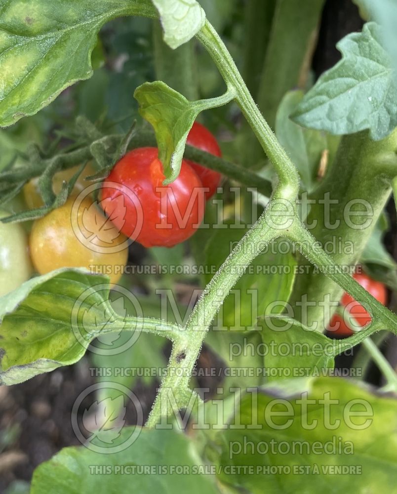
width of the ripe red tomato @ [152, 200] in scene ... 30 mm.
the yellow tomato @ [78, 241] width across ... 29 mm.
